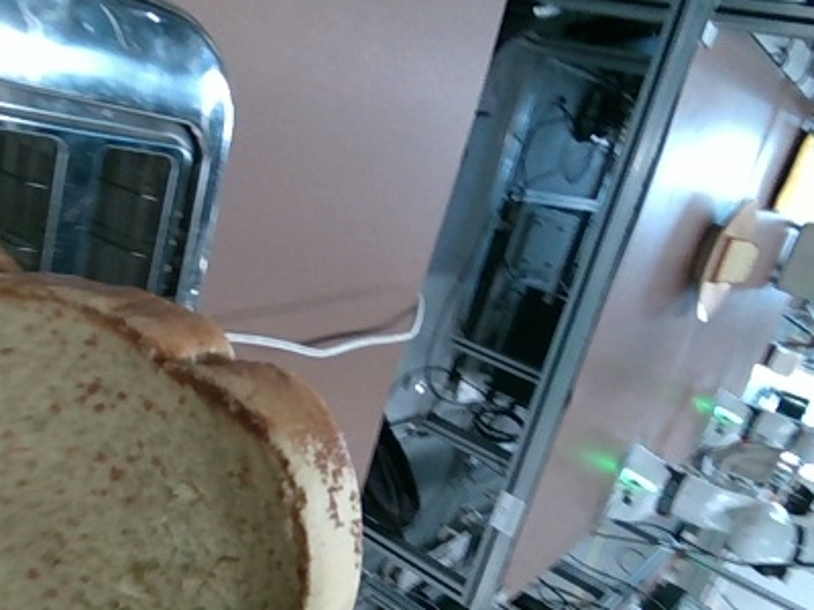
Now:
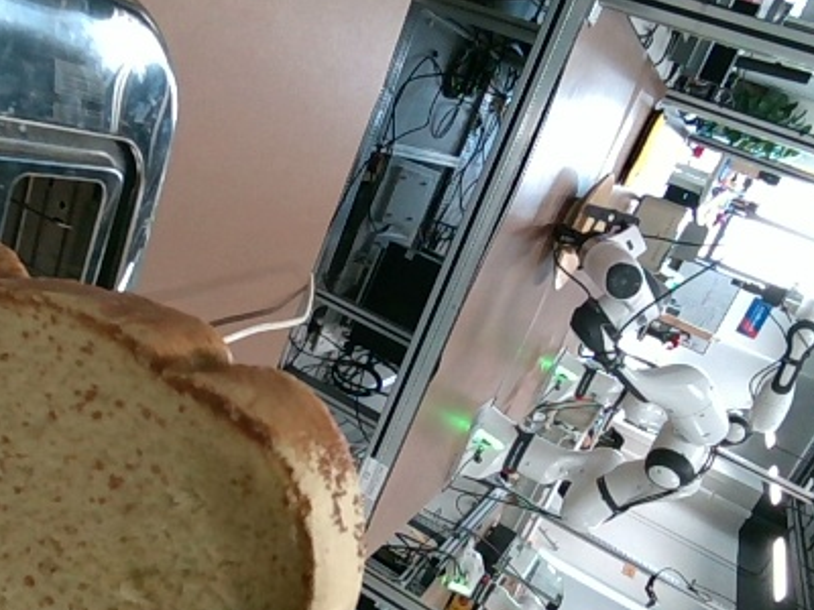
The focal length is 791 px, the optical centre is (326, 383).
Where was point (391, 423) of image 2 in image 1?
[526, 460]
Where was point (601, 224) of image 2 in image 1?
[748, 252]
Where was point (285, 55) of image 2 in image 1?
[375, 90]
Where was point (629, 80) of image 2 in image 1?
[765, 100]
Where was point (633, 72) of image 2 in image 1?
[769, 92]
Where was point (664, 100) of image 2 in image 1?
[812, 119]
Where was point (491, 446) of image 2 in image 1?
[641, 487]
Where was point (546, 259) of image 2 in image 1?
[686, 290]
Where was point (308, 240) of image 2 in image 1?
[413, 262]
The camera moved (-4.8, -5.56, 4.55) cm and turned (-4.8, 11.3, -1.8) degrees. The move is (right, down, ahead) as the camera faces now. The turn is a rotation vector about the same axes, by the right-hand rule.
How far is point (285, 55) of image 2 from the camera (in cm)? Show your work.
Match in image 1: (375, 90)
Lens distortion: small
Without the rotation = (375, 90) rotated by (4.8, -11.3, 1.8) degrees = (228, 9)
Shift in x = 228 - 285 = -57 px
Pixels from centre = 228 - 326 = -98 px
Depth = (focal length * move right - pixels from centre * move ahead) / shift = (791 * (-4.8) - (-98) * 4.55) / (-57) = (-3796.8 - (-445.9)) / (-57) = -3350.9 / (-57) = 58.8 cm
